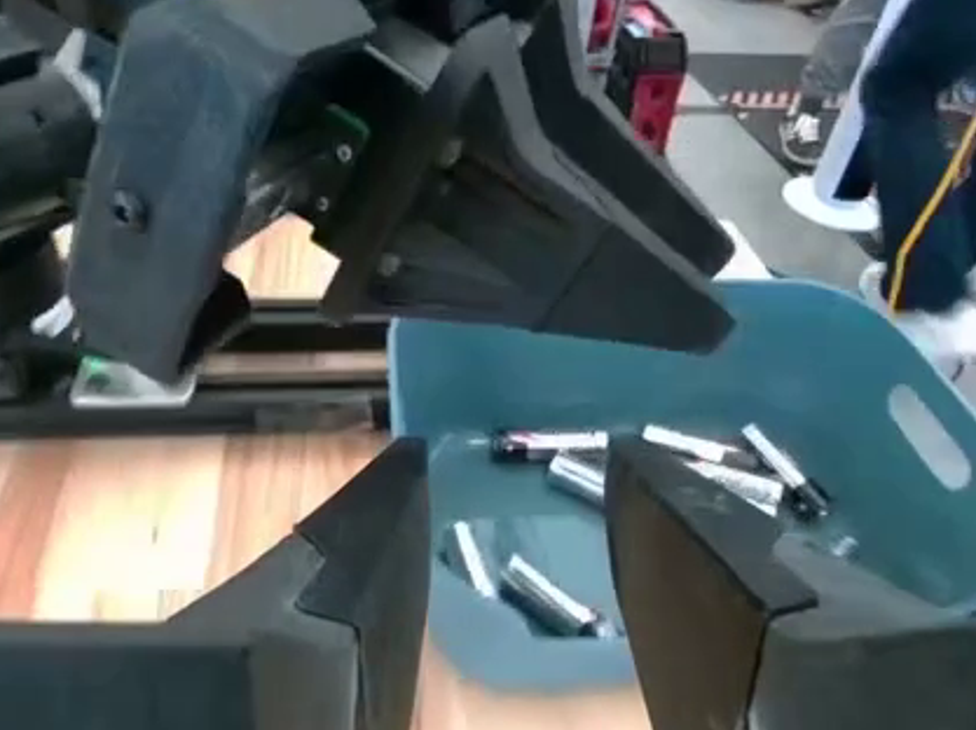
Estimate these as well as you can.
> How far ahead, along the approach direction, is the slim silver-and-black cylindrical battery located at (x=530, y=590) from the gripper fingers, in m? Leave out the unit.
0.14
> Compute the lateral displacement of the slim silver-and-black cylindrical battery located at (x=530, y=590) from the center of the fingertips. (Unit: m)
right by 0.02
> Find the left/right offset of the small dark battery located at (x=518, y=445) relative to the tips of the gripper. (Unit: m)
right by 0.02
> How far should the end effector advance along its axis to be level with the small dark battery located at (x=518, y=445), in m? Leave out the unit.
0.20
